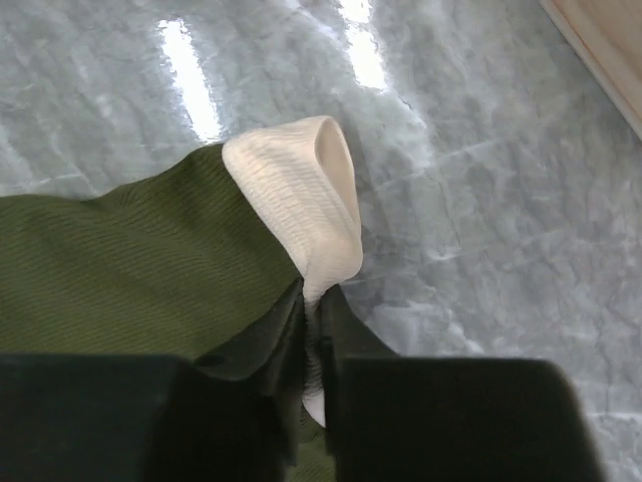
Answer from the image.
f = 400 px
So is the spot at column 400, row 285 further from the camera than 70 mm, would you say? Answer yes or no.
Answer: Yes
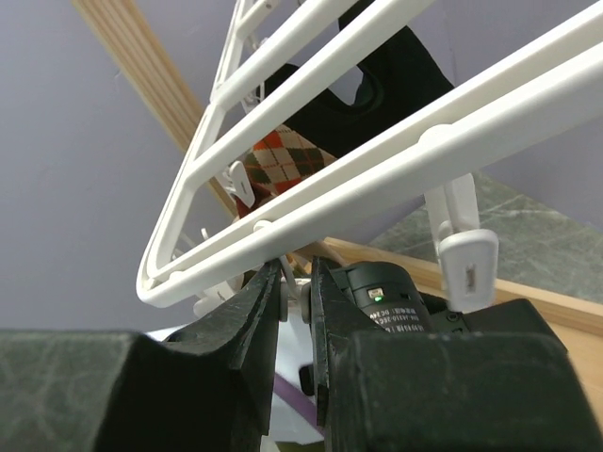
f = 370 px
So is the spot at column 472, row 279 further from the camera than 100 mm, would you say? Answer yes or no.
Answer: Yes
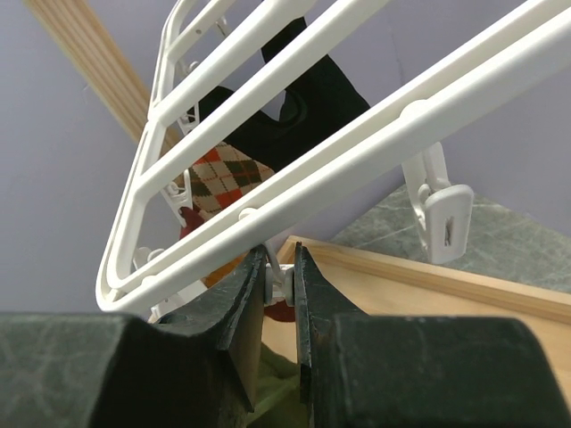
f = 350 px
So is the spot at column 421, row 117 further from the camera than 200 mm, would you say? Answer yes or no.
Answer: No
